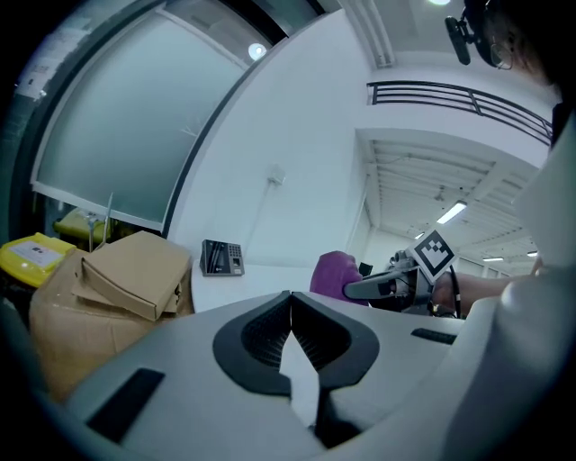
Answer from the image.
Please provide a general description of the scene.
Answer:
A wide-angle view shows a pale work surface in a bright, white-walled interior with a high ceiling and an upper-level railing. Cardboard boxes and a yellow item are on the left beneath a large frosted panel, while a person on the right holds a device near a purple object. Dark gripper parts appear in the foreground.
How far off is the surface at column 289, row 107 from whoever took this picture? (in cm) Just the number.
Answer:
62.9
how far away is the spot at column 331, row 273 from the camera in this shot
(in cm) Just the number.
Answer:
23.9
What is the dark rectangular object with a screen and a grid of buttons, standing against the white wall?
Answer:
A keypad device with a screen
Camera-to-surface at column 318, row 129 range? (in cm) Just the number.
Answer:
87.1
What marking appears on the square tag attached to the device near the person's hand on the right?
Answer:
The tag bears a black-and-white, blocky square pattern resembling a fiducial marker.
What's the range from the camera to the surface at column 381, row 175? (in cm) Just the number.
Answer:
241.9
